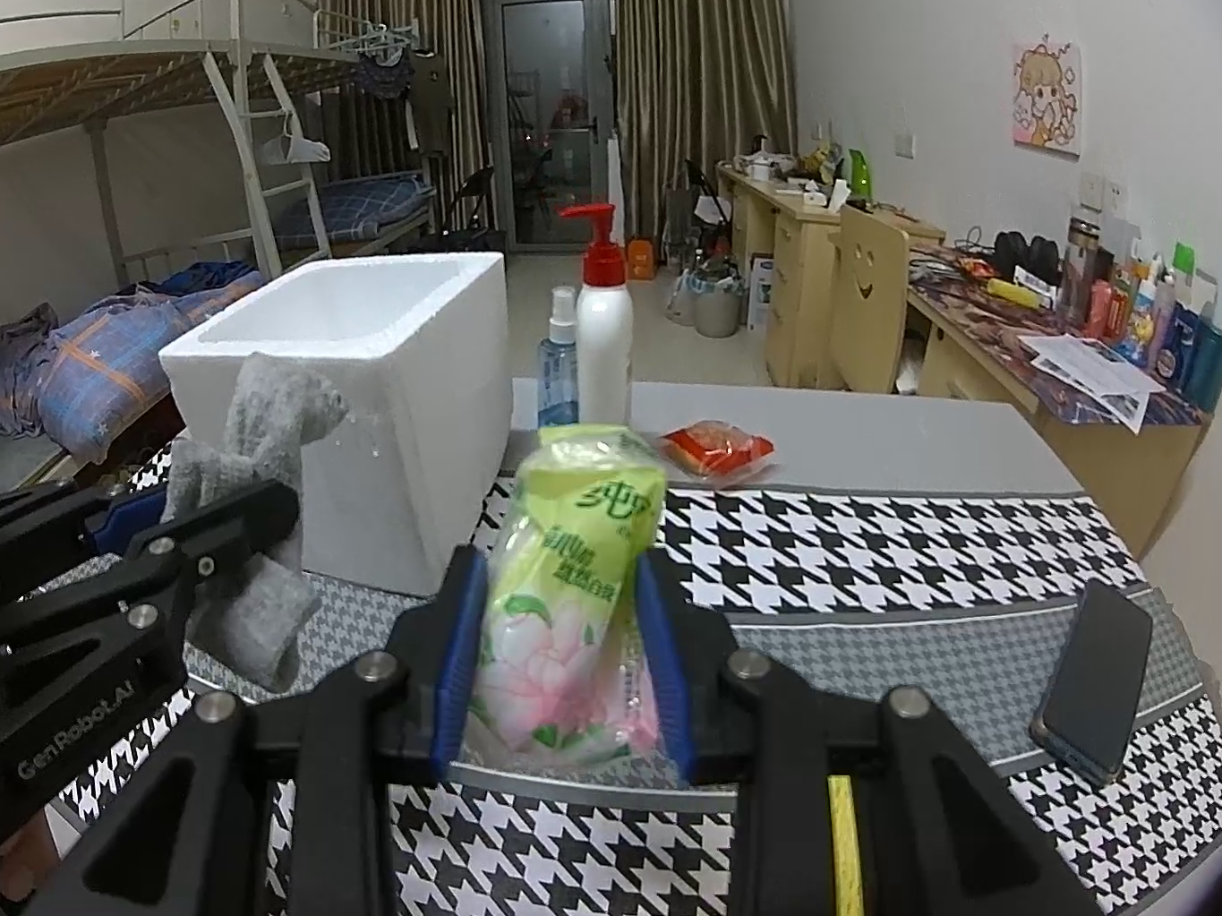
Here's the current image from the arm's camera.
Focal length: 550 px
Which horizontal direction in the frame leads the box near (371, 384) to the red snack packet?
Right
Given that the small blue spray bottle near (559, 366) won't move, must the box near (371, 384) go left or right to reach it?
Right
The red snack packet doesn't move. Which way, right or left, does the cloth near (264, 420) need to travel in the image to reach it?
Right
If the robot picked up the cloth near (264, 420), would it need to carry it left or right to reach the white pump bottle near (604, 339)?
Right
